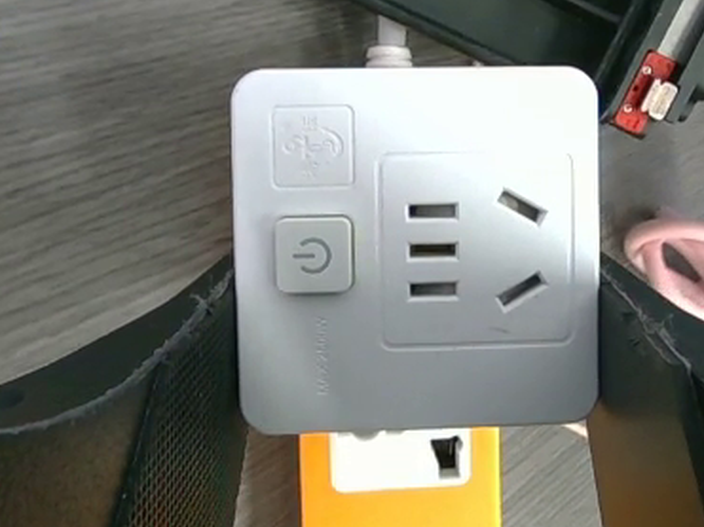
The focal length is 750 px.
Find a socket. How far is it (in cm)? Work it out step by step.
Location: (414, 224)
Endpoints: (236, 253), (599, 244)
Size in pixels = √((599 - 236)² + (253 - 244)²) = 363 px
Actual size ≈ 5.6 cm
Depth = focal length × actual size / size in pixels = 750 × 5.6 / 363 = 11.6 cm
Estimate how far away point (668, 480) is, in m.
0.09
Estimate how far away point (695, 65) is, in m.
0.17
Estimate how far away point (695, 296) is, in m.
0.29
